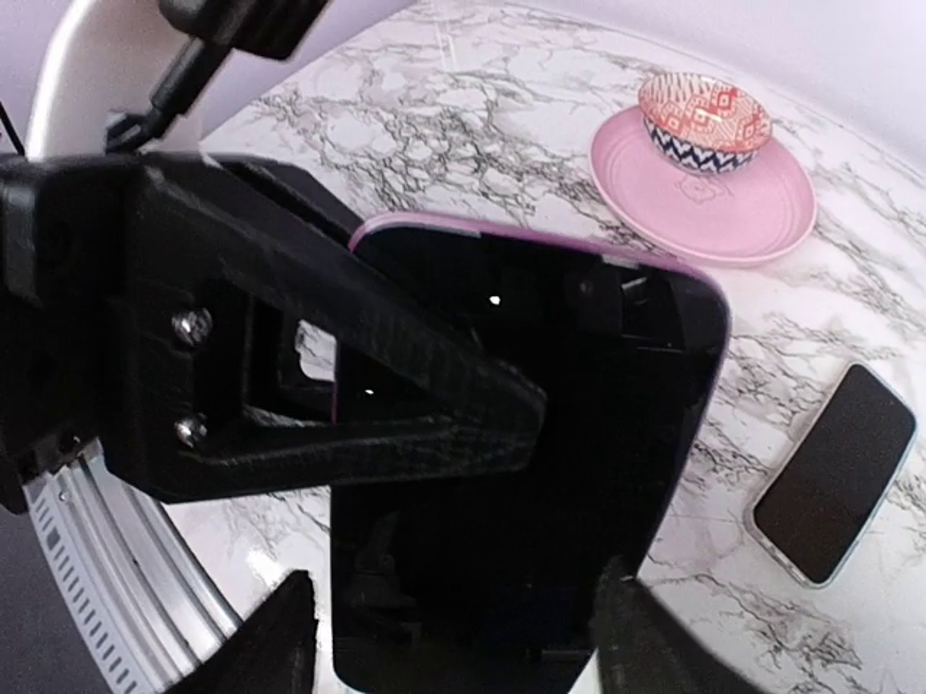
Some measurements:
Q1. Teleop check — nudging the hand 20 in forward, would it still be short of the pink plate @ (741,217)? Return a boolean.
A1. False

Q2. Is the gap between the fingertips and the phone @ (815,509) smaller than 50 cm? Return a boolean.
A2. True

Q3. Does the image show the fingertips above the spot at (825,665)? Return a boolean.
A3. True

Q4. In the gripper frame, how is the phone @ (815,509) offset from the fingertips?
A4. Right 8.5 in, down 4.0 in, forward 4.0 in

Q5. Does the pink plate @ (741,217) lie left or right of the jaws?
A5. right

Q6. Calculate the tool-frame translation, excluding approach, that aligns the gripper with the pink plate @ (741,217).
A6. Right 9.3 in, up 1.1 in

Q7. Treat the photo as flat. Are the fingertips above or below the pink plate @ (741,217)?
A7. Below

